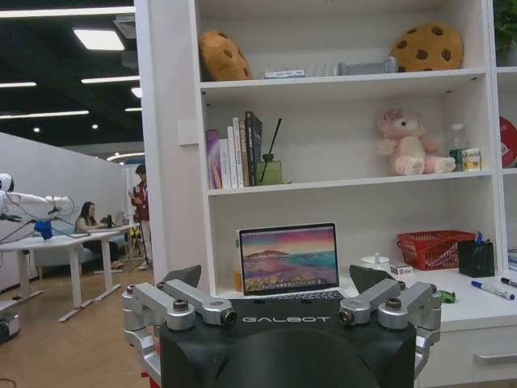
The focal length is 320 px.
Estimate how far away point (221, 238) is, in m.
1.266
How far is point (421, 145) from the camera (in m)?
1.186
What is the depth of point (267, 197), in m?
1.268
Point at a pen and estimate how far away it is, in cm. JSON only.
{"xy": [493, 289], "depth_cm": 86.8}
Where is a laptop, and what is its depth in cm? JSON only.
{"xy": [290, 260], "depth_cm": 97.5}
